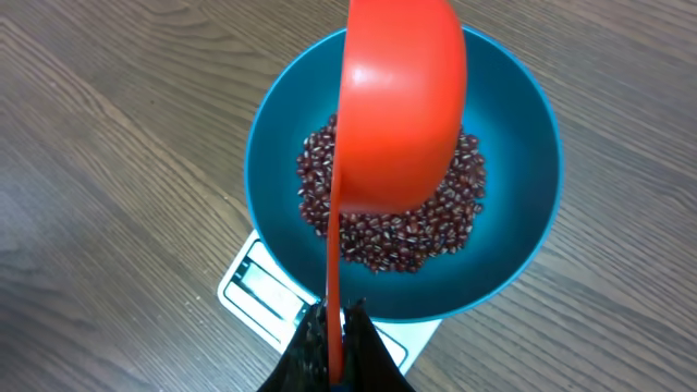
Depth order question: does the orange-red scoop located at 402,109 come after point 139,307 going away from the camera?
no

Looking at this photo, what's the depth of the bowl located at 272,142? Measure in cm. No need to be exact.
roughly 22 cm

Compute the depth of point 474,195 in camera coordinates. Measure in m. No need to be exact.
roughly 0.23 m

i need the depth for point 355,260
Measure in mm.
roughly 234 mm

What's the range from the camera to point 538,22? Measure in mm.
roughly 293 mm

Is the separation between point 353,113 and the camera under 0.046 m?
no

